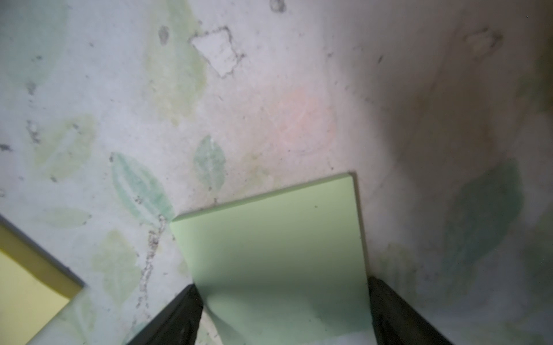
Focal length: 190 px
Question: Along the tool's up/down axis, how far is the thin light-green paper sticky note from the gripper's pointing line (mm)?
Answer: Go 22 millimetres up.

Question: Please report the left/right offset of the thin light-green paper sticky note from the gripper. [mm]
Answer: Estimate: 8 millimetres to the left.

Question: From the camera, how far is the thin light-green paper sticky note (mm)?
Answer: Maybe 87 millimetres.

